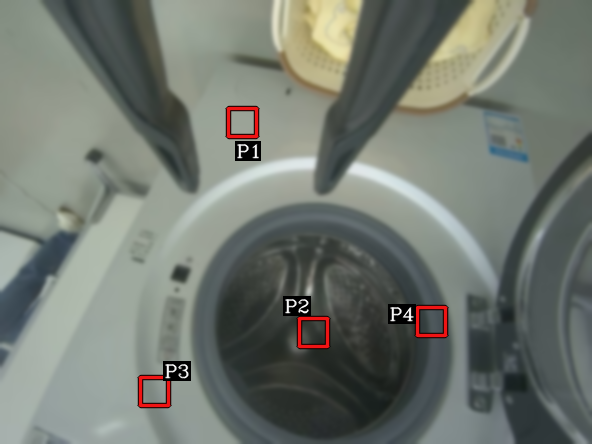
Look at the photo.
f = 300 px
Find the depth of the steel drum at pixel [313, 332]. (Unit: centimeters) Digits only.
42.0
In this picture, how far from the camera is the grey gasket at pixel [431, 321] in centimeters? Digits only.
39.8
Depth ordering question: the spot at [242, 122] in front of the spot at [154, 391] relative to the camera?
No
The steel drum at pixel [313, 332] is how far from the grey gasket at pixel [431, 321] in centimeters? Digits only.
14.9
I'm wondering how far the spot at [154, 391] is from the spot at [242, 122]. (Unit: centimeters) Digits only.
41.8
